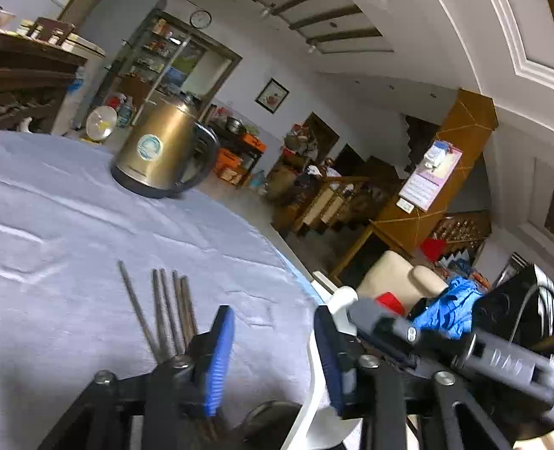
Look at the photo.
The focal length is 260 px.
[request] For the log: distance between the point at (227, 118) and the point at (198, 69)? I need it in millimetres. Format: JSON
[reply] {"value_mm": 1284}
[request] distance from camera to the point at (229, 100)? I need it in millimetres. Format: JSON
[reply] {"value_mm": 4297}
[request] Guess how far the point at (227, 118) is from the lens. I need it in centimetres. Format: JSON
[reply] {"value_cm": 387.1}
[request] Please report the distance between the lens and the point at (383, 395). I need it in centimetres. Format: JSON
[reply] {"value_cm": 5.6}
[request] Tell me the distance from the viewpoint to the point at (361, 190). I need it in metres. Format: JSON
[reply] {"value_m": 3.672}
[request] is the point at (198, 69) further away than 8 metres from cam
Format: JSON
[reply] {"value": false}
